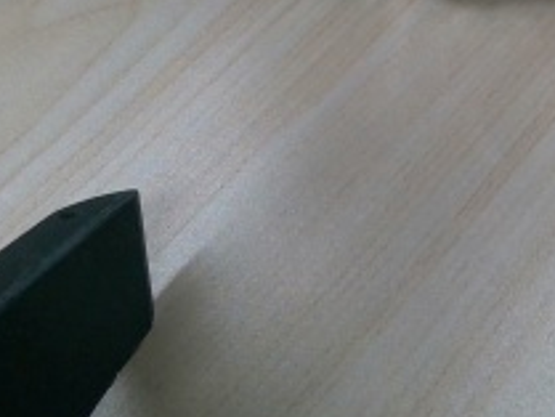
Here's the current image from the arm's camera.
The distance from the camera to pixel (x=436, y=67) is 115 millimetres.
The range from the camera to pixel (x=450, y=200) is 103 millimetres.
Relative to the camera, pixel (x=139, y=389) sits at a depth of 99 millimetres.
